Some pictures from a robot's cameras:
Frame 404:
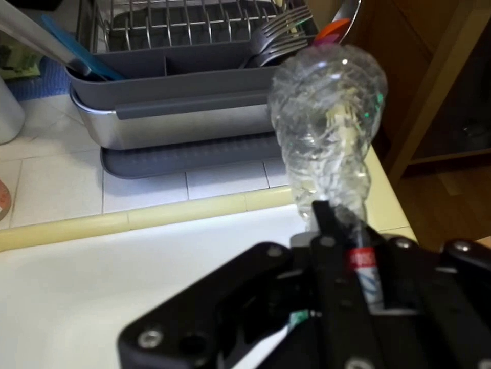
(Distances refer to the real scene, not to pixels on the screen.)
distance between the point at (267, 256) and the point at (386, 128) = 154.0 cm.
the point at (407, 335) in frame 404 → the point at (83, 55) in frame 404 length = 43.0 cm.
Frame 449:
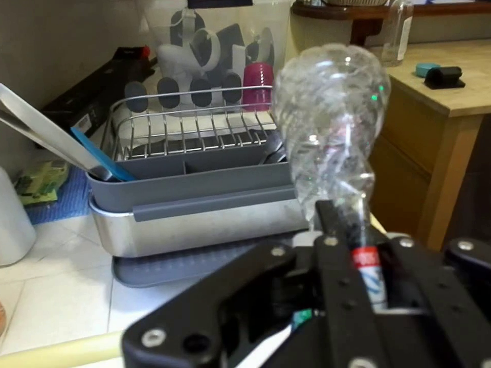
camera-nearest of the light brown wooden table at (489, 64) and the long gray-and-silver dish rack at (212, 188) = The long gray-and-silver dish rack.
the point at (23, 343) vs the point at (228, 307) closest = The point at (228, 307).
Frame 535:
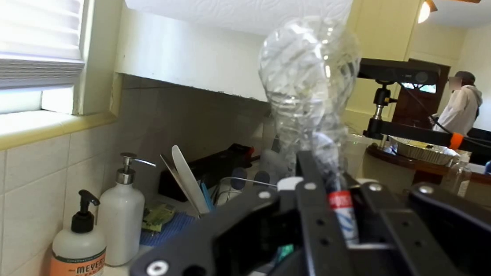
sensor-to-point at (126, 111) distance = 67.7 cm.
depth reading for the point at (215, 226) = 10.1 cm.
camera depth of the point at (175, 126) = 100.2 cm.
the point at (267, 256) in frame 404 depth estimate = 11.6 cm.
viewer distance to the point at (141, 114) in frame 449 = 76.9 cm.
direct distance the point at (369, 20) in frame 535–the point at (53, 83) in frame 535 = 72.8 cm.
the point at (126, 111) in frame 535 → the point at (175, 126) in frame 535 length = 32.7 cm.
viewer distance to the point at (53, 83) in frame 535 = 45.0 cm.
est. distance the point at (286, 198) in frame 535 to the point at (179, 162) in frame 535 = 41.0 cm.
